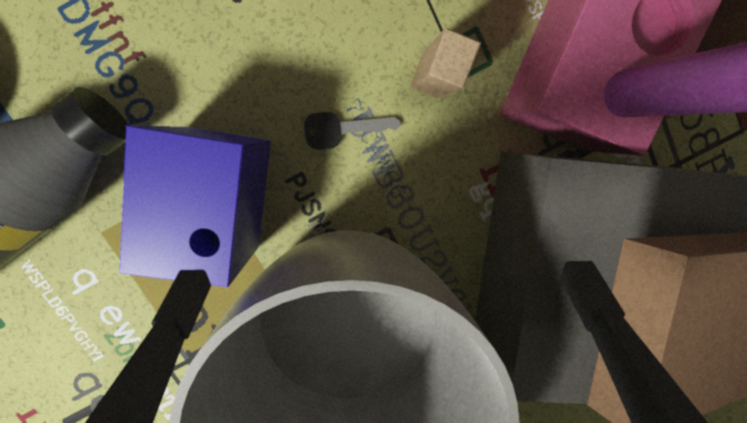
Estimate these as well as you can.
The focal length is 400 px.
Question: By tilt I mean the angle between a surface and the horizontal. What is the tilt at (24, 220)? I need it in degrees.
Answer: 53°

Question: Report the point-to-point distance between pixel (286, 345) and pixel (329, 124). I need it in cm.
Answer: 13.3 centimeters

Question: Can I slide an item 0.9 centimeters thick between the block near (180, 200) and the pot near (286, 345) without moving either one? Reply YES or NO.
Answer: NO

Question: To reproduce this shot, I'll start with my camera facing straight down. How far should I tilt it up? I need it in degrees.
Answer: 12°

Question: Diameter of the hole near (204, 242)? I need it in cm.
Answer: 1.3 centimeters

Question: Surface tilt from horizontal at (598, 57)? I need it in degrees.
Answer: 0°

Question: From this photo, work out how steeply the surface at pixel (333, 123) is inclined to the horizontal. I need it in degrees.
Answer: 0°

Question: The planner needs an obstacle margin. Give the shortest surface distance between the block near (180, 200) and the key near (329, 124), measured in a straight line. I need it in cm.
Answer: 2.0 centimeters

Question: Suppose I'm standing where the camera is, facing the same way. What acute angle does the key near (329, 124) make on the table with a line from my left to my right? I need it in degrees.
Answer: 5°

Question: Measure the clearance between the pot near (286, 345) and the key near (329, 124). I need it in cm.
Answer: 4.7 centimeters

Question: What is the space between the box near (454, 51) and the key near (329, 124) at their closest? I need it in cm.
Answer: 1.8 centimeters

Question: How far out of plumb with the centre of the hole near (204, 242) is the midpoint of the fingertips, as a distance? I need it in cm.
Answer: 7.2 centimeters

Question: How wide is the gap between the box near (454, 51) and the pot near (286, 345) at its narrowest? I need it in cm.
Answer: 7.8 centimeters

